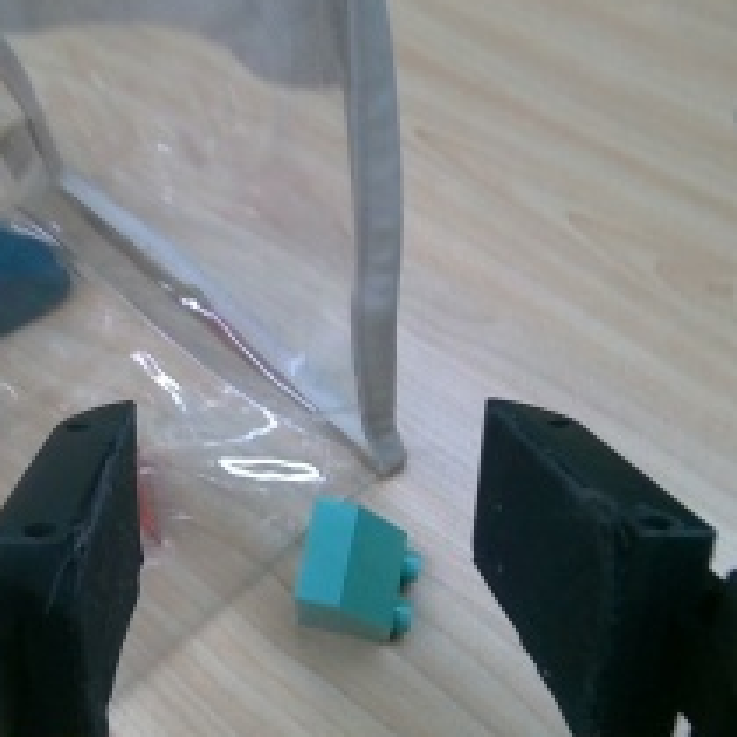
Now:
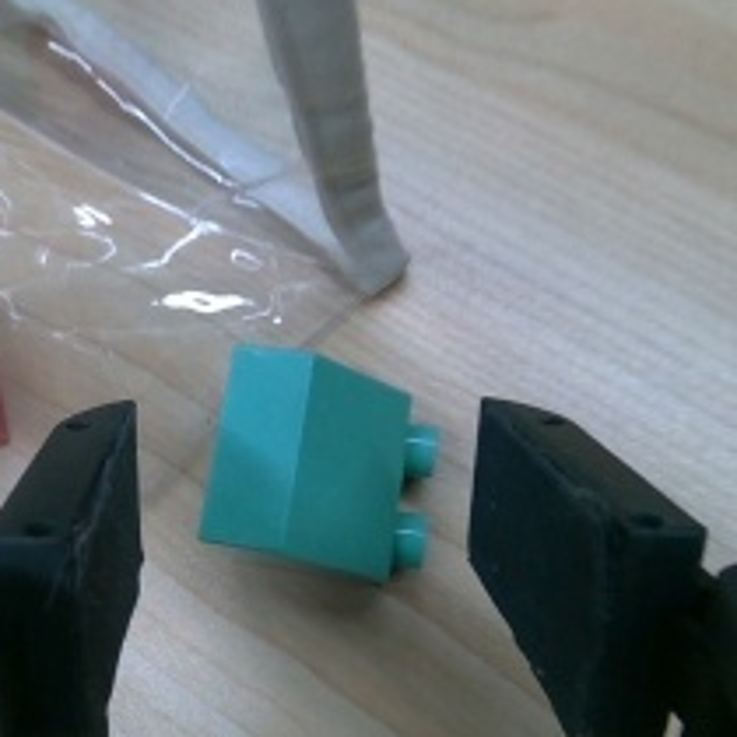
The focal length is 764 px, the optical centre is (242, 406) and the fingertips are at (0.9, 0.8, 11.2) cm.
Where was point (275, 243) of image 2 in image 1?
[330, 439]
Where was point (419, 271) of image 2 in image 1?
[412, 463]
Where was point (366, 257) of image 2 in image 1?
[383, 453]
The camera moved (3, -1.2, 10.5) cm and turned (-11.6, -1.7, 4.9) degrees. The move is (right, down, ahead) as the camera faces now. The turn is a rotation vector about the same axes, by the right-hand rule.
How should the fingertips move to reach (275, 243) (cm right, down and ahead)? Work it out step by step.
Same point in image 1: (330, 439)
Lens distortion: small
With the camera's turn undone = (330, 439) rotated by (11.6, 1.7, -4.9) degrees = (350, 274)
Shift in x = 350 − 275 = 75 px
Pixels from centre = 350 − 242 = 108 px
Depth = (focal length × move right − pixels from centre × move ahead) ÷ shift = (764 × 3 − 108 × 10.5) ÷ 75 = (2292 − 1134) ÷ 75 = 1158 ÷ 75 = 15.4 cm
Right of the camera = (x − centre x) × depth ÷ focal length = (275 − 242) × 15.4 ÷ 764 = 0.7 cm
Down from the camera = (y − centre y) × depth ÷ focal length = (243 − 406) × 15.4 ÷ 764 = -3.3 cm
Offset = (right, down, depth) − fingertips = (0.7, -3.3, 15.4) − (0.9, 0.8, 11.2) = (-0.2, -4.1, 4.2) cm
Would the fingertips close on that exact spot? no
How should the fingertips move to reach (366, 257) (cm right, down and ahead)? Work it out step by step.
Same point in image 1: (383, 453)
Lens distortion: small
With the camera's turn undone = (383, 453) rotated by (11.6, 1.7, -4.9) degrees = (405, 284)
Shift in x = 405 − 366 = 39 px
Pixels from centre = 405 − 242 = 163 px
Depth = (focal length × move right − pixels from centre × move ahead) ÷ shift = (764 × 3 − 163 × 10.5) ÷ 39 = (2292 − 1711.5) ÷ 39 = 580.5 ÷ 39 = 14.9 cm
Right of the camera = (x − centre x) × depth ÷ focal length = (366 − 242) × 14.9 ÷ 764 = 2.4 cm
Down from the camera = (y − centre y) × depth ÷ focal length = (257 − 406) × 14.9 ÷ 764 = -2.9 cm
Offset = (right, down, depth) − fingertips = (2.4, -2.9, 14.9) − (0.9, 0.8, 11.2) = (1.5, -3.7, 3.7) cm
Would the fingertips close on that exact spot? no
